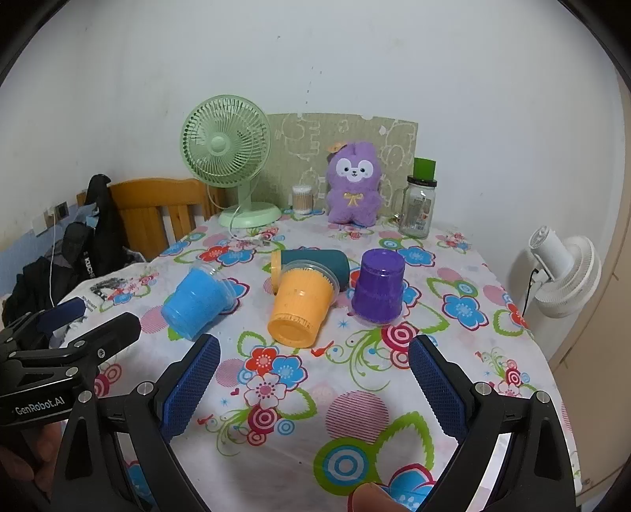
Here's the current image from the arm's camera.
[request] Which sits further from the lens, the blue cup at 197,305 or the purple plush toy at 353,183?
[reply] The purple plush toy is deeper.
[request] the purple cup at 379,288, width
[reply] Best guess: 5.9 cm.
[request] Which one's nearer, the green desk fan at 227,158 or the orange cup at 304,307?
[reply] The orange cup is the nearer one.
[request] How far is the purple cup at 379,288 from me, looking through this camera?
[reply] Depth: 27.1 cm.
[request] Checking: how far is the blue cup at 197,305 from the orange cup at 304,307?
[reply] Just about 12.4 cm.
